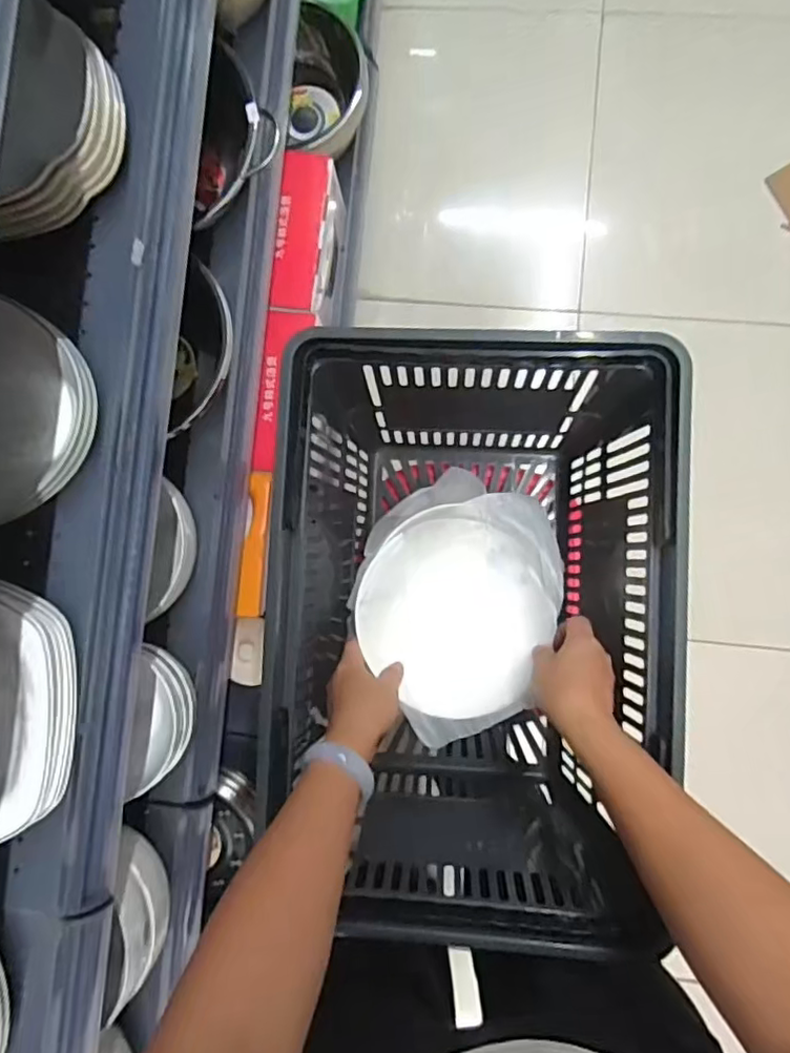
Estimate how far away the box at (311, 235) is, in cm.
101.6
